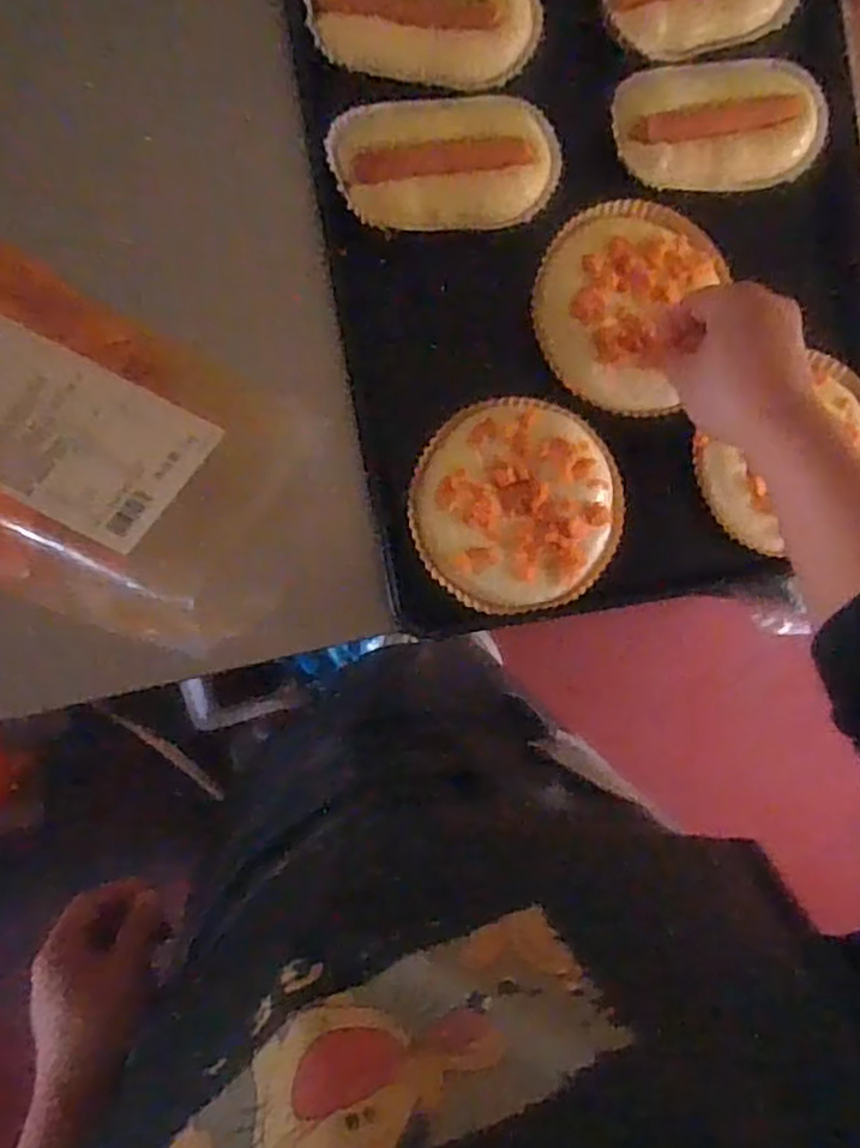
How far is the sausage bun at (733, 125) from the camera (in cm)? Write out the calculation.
Opposite edges: (614, 139), (828, 119)
Real size ≈ 15.7 cm
Size in pixels = √((828 − 614)² + (139 − 119)²) = 215 px
Focal length ≈ 800 px
Depth = focal length × real size / size in pixels = 800 × 15.7 / 215 = 58.4 cm
